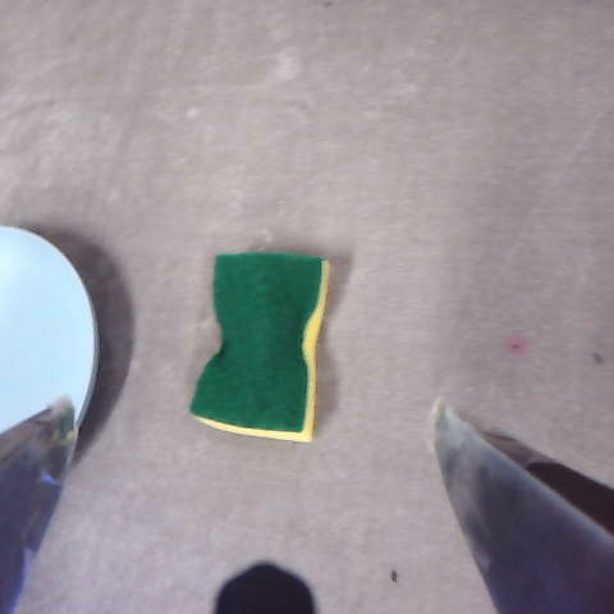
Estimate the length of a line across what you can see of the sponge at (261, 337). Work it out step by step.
Real span ≈ 10.7 cm
Edges: (249, 436), (272, 251)
Span in pixels = √((272 − 249)² + (436 − 251)²) = 186 px
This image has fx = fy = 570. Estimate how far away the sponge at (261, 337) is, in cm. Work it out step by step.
Depth = focal length × real span / span in pixels = 570 × 10.7 / 186 = 32.8 cm
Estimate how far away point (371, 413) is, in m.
0.32
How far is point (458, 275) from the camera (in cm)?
32.4
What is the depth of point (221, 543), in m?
0.32
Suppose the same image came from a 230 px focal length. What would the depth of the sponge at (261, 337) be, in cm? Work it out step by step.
Depth = focal length × real span / span in pixels = 230 × 10.7 / 186 = 13.2 cm
